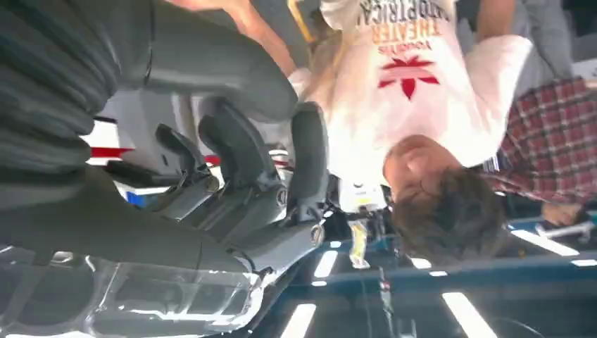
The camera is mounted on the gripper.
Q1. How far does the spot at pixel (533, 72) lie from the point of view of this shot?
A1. About 167 cm.

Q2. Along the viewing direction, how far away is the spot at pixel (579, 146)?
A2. About 163 cm.

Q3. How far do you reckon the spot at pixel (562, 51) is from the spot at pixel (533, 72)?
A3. About 19 cm.

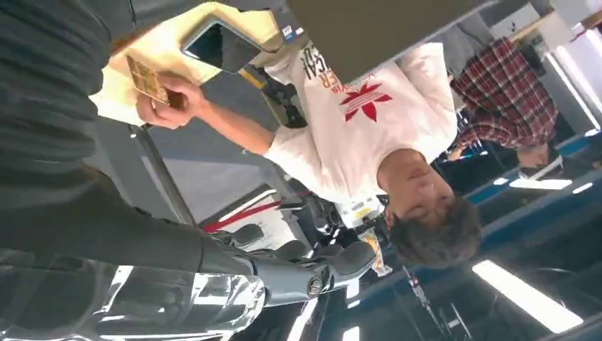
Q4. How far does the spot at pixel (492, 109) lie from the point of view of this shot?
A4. About 189 cm.

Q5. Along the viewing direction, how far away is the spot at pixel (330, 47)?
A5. About 28 cm.

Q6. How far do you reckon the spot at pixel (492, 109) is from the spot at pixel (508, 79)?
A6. About 19 cm.

